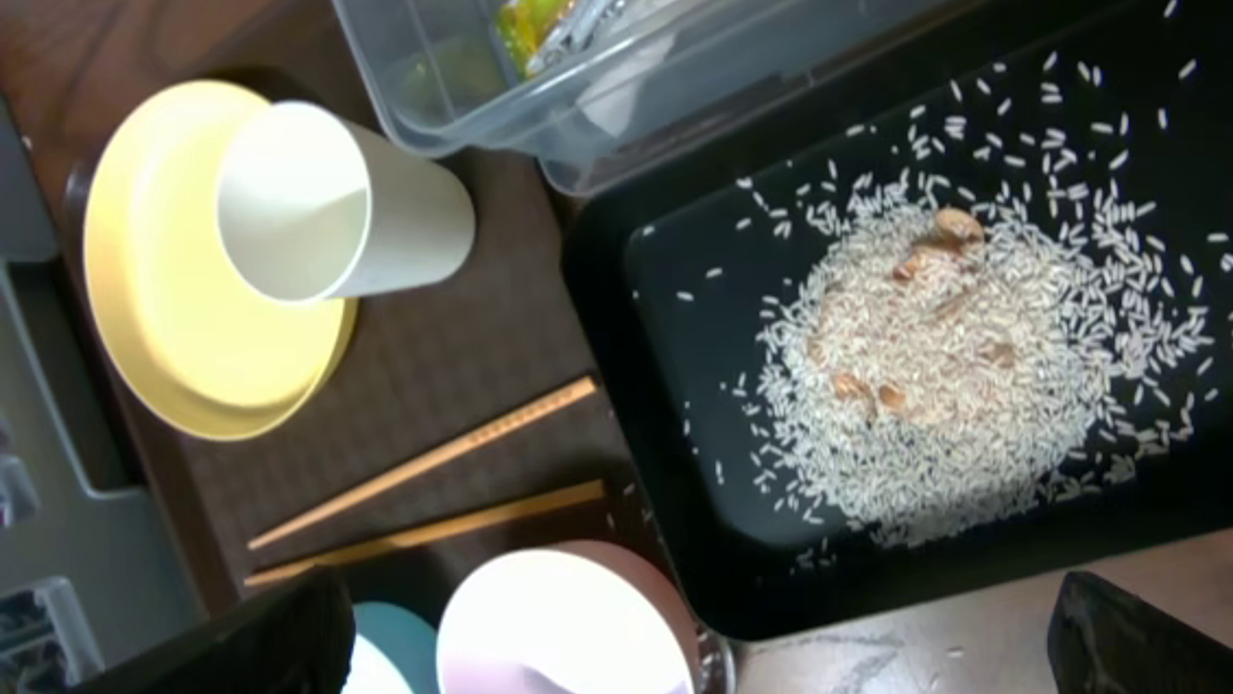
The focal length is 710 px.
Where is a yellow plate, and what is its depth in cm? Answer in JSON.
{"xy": [225, 356], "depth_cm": 39.0}
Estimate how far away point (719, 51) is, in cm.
25.1
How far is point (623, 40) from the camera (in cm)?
20.5
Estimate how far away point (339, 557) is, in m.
0.384
